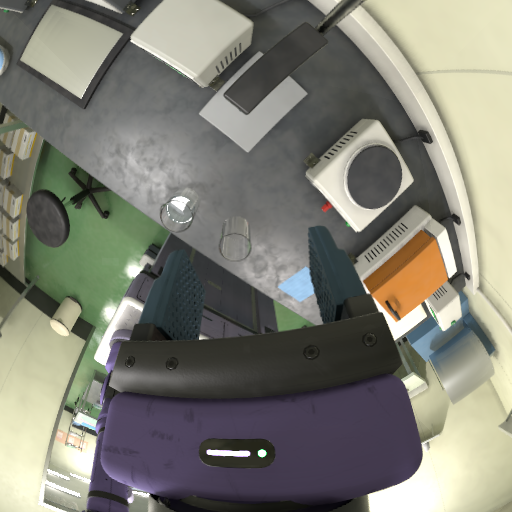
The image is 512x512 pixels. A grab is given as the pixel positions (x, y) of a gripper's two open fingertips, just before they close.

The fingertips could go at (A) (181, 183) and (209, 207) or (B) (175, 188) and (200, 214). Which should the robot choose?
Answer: B

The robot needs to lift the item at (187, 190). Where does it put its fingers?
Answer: [[172, 190], [201, 210]]

